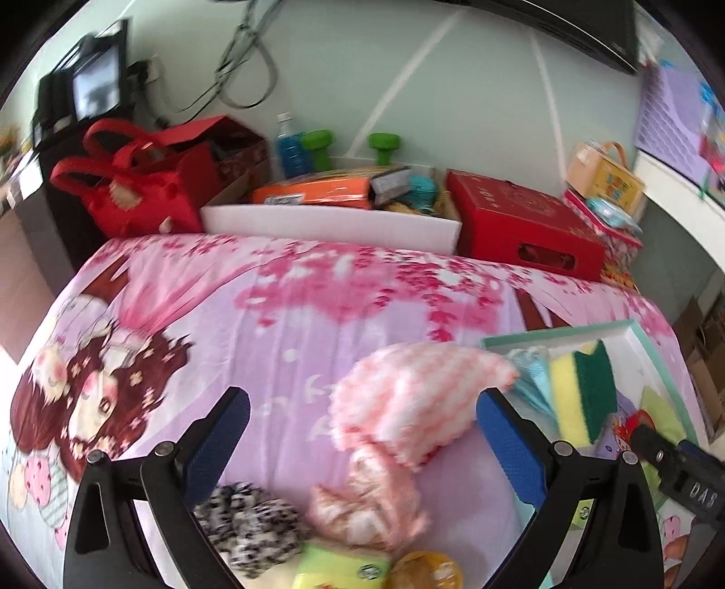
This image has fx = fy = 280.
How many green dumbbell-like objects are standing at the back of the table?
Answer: Two
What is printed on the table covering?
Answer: It has a pink illustrated print with blossoms and cartoon characters with brown hair.
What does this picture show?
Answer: A gripper with blue pads reaches over a table with a pink illustrated cover, where crumpled cloths lie in front of boxes and a bag, with a tray of items on the right.
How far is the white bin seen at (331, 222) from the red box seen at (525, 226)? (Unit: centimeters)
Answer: My estimate is 32.8 cm.
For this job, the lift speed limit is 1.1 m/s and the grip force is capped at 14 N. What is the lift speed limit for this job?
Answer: 1.1 m/s
